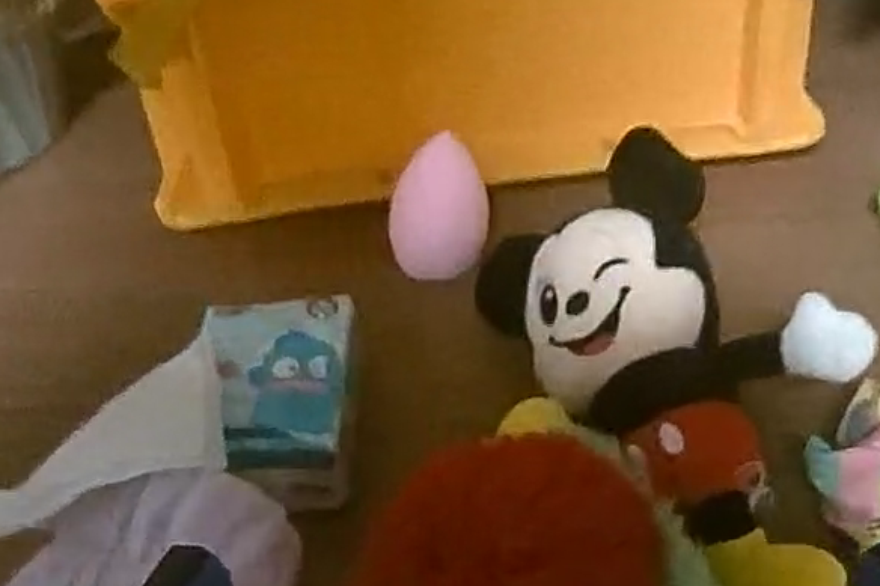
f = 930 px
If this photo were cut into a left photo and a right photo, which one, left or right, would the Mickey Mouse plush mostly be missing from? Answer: left
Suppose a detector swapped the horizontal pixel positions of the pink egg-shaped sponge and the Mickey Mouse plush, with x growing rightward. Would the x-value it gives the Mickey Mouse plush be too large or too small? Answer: too small
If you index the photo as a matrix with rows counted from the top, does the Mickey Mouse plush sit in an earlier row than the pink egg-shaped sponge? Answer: no
